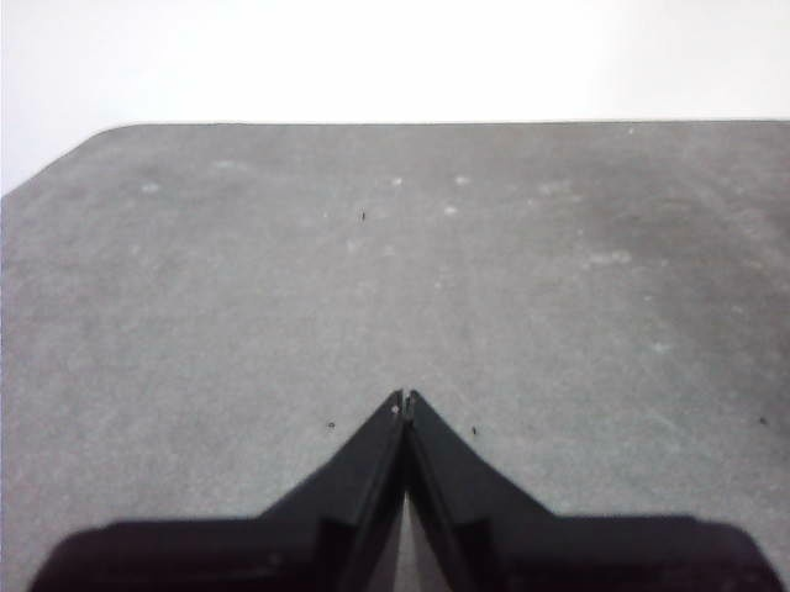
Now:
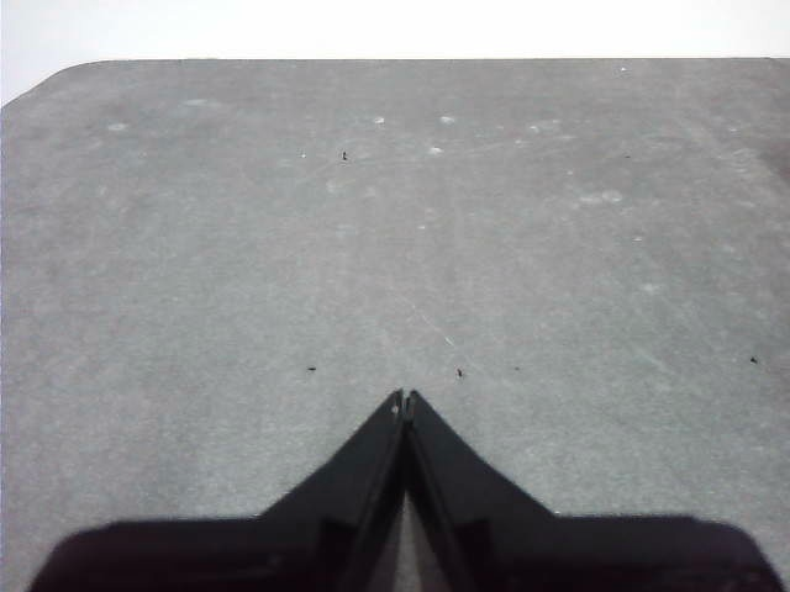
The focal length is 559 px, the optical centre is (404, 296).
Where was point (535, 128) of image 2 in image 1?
[546, 189]
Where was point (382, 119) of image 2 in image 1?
[399, 180]
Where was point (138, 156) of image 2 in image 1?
[170, 215]
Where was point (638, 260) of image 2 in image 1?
[648, 320]
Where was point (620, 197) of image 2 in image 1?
[629, 257]
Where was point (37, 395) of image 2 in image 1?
[70, 447]
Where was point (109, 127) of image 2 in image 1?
[142, 188]
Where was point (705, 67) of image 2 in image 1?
[711, 129]
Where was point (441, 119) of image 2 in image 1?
[456, 180]
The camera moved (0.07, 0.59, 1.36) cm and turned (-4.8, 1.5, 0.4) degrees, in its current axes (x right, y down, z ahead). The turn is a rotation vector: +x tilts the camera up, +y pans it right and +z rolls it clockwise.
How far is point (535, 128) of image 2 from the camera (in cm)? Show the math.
In image 1: (546, 189)
Lens distortion: small
Corrected for the turn = (546, 189) rotated by (4.8, -1.5, -0.4) degrees = (532, 139)
Disparity in y = 139 - 128 = 11 px
Pixels from centre = 139 - 296 = -157 px
Depth = (focal length * move down - pixels from centre * move ahead) / disparity = (559 * 0.59 - (-157) * 1.36) / 11 = (329.81 - (-213.52)) / 11 = 543.33 / 11 = 49.4 cm
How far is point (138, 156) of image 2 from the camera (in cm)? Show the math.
In image 1: (170, 215)
Lens distortion: small
Corrected for the turn = (170, 215) rotated by (4.8, -1.5, -0.4) degrees = (148, 167)
Disparity in y = 167 - 156 = 11 px
Pixels from centre = 167 - 296 = -129 px
Depth = (focal length * move down - pixels from centre * move ahead) / disparity = (559 * 0.59 - (-129) * 1.36) / 11 = (329.81 - (-175.44)) / 11 = 505.25 / 11 = 45.9 cm
